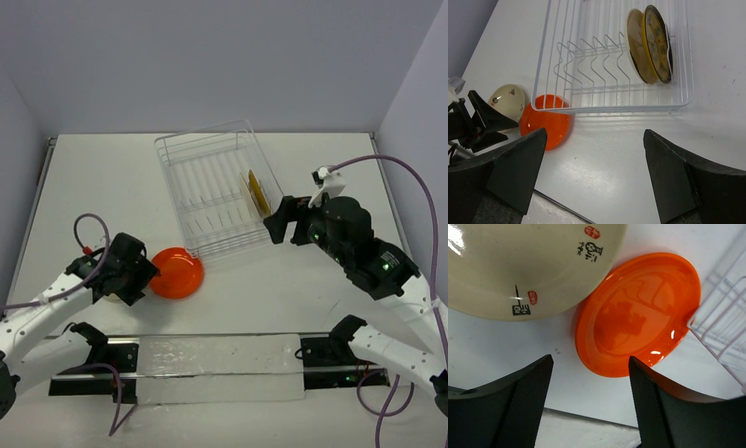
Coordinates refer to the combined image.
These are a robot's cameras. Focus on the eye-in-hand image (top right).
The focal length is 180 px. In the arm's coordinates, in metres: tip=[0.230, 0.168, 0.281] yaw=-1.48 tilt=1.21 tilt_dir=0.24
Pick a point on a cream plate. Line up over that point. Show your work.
Cream plate: pixel (634, 44)
Where the gripper would land: (644, 155)
Offset right in the image ≈ 0.015 m (measured in the arm's xy plane; from this camera angle, the point appears left of the landing spot)
Offset up in the image ≈ 0.175 m
Image right, in the arm's axes = (cos(yaw), sin(yaw)) = (cos(-1.48), sin(-1.48)) = (0.091, -0.996)
Image up, in the arm's axes = (-sin(yaw), cos(yaw)) = (0.996, 0.091)
Move = offset right × image right + offset up × image up = 0.015 × (0.091, -0.996) + 0.175 × (0.996, 0.091) = (0.176, 0.001) m
New position = tip + move = (0.230, 0.168) + (0.176, 0.001) = (0.406, 0.169) m
Length of the move = √(0.176² + 0.001²) = 0.176 m
Lined up already (within 0.02 m)? 0.176 ≥ 0.02, so no
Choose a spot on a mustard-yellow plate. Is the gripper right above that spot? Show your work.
Mustard-yellow plate: pixel (657, 44)
Where the gripper would land: (644, 155)
Offset right in the image ≈ 0.051 m
Offset up in the image ≈ 0.197 m
Image right, in the arm's axes = (cos(yaw), sin(yaw)) = (cos(-1.48), sin(-1.48)) = (0.091, -0.996)
Image up, in the arm's axes = (-sin(yaw), cos(yaw)) = (0.996, 0.091)
Move = offset right × image right + offset up × image up = 0.051 × (0.091, -0.996) + 0.197 × (0.996, 0.091) = (0.201, -0.033) m
New position = tip + move = (0.230, 0.168) + (0.201, -0.033) = (0.431, 0.135) m
Length of the move = √(0.201² + (-0.033)²) = 0.204 m
Lined up (within 0.02 m)? 0.204 ≥ 0.02, so no
